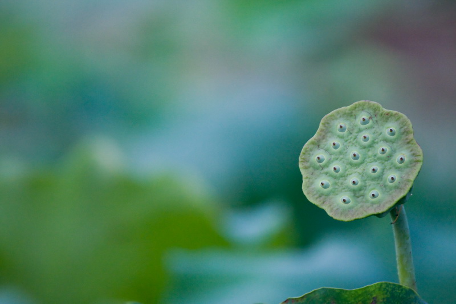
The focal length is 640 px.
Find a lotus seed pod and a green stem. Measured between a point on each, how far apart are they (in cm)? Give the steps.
Lotus seed pod: pixel (361, 162), depth ≈ 47.4 cm
Green stem: pixel (403, 248), depth ≈ 49.3 cm
Gap in the image plane ≈ 7.6 cm
Depth gap = 49.3 - 47.4 = 1.9 cm
Total distance = sqrt(gap in the image plane^2 + depth gap^2) = sqrt(7.6^2 + 1.9^2) = 7.8 cm
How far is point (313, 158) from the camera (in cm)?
48.5
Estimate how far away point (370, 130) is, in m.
0.48
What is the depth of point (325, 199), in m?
0.47
